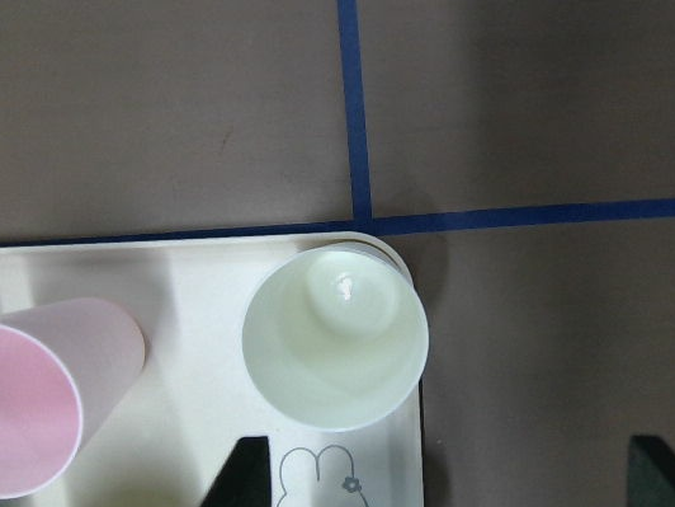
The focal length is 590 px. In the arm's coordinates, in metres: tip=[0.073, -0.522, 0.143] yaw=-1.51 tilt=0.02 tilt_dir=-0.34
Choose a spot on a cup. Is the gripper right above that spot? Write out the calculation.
Cup: pixel (71, 355)
Where the gripper would land: (431, 313)
Offset right in the image ~ -0.153 m
Offset up in the image ~ 0.002 m
Image right, in the arm's axes = (cos(yaw), sin(yaw)) = (cos(-1.51), sin(-1.51)) = (0.061, -0.998)
Image up, in the arm's axes = (-sin(yaw), cos(yaw)) = (0.998, 0.061)
Move = offset right * image right + offset up * image up = -0.153 * (0.061, -0.998) + 0.002 * (0.998, 0.061) = (-0.007, 0.153) m
Target = tip + move = (0.073, -0.522) + (-0.007, 0.153) = (0.066, -0.369) m
Length of the move = sqrt((-0.007)**2 + 0.153**2) = 0.153 m
Lined up (within 0.02 m)? 0.153 >= 0.02, so no
